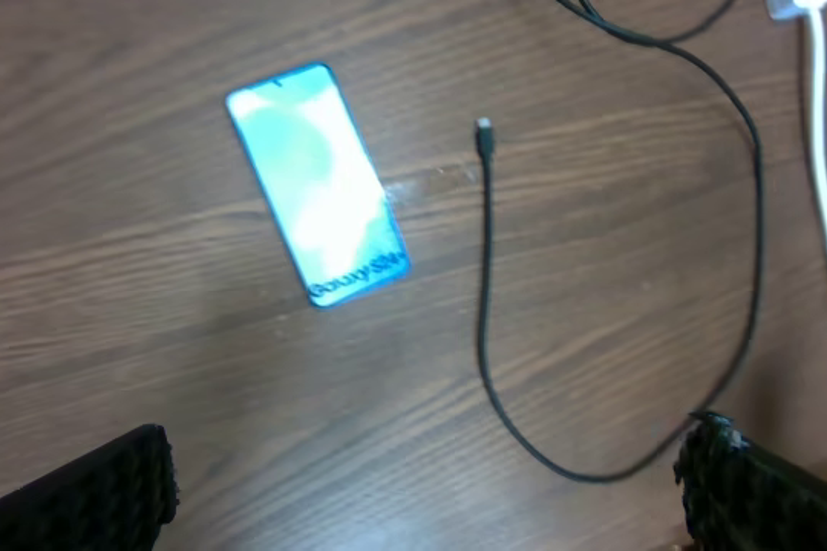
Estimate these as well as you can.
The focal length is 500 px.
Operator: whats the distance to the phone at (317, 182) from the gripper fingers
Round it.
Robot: 0.27 meters.
